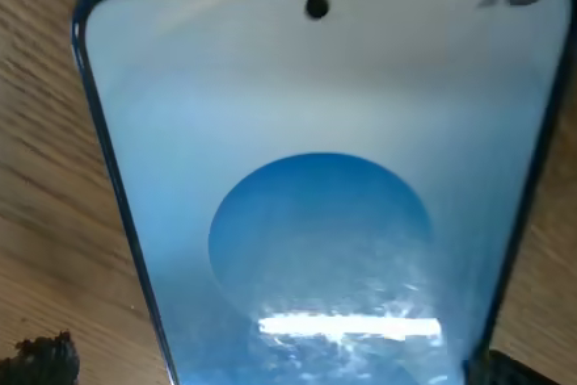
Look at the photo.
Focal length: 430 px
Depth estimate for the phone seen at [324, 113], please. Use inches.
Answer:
Looks like 3 in.
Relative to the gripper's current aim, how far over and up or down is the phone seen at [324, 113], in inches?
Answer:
Translate 0 in right and 2 in up.
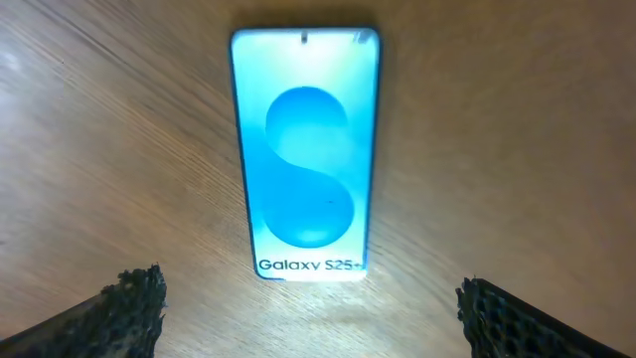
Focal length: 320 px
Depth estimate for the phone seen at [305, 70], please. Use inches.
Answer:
Looks like 6 in.
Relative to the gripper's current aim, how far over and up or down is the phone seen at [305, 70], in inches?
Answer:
Translate 0 in left and 2 in up.
